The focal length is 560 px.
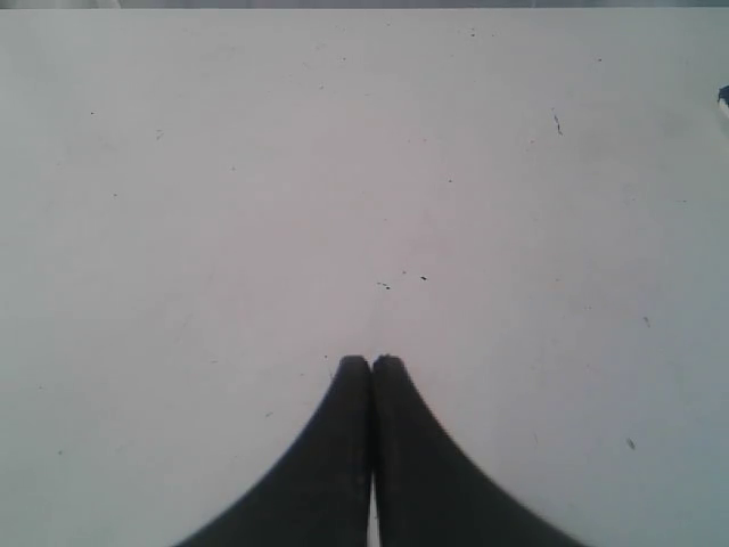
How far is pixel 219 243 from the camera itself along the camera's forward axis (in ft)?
1.205

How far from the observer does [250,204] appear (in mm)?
397

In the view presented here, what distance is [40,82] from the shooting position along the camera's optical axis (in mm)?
554

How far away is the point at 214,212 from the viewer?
392 millimetres

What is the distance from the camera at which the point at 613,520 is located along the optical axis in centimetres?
23.1

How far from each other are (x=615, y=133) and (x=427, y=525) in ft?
1.456

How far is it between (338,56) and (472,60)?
134 millimetres

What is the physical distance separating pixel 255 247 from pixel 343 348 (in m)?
0.102

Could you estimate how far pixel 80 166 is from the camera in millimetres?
441

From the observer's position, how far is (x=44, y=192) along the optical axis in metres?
0.418

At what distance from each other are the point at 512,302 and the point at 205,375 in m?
0.172

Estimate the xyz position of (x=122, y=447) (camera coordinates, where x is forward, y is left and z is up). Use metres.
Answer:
(0.264, 0.112, -0.093)

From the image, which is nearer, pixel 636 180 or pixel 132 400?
pixel 132 400

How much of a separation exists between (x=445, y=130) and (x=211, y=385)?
280mm

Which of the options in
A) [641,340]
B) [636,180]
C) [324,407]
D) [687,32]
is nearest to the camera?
[324,407]

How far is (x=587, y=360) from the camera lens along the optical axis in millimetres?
288

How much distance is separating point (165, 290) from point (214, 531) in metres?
0.295

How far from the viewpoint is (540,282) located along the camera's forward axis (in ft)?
1.085

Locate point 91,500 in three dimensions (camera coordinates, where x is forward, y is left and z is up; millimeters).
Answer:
(246, 118, -109)

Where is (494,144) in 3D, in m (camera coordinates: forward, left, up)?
(0.442, -0.104, 0.082)

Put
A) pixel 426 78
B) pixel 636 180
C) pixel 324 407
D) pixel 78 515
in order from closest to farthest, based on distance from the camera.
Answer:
pixel 324 407 < pixel 78 515 < pixel 636 180 < pixel 426 78

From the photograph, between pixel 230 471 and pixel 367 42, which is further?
pixel 367 42
